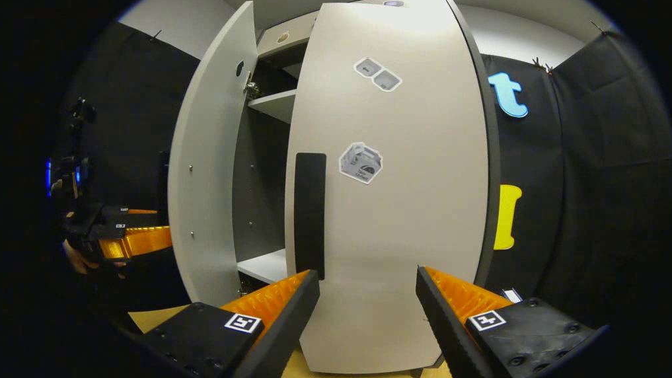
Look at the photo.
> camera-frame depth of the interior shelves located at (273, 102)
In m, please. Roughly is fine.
0.46 meters
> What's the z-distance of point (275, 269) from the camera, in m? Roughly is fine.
0.46 meters
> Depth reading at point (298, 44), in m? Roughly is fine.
0.40 meters
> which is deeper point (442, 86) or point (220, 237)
point (220, 237)
